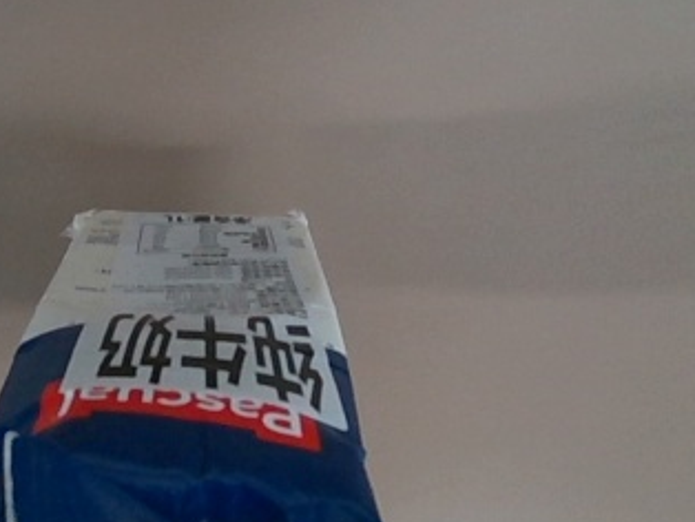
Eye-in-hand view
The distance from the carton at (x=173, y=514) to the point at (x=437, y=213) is 0.298 metres.
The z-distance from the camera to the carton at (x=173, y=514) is 0.110 metres.
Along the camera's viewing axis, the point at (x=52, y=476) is 0.109 metres out.
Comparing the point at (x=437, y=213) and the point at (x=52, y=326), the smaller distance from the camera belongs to the point at (x=52, y=326).
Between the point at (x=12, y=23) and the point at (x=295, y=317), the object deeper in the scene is the point at (x=12, y=23).
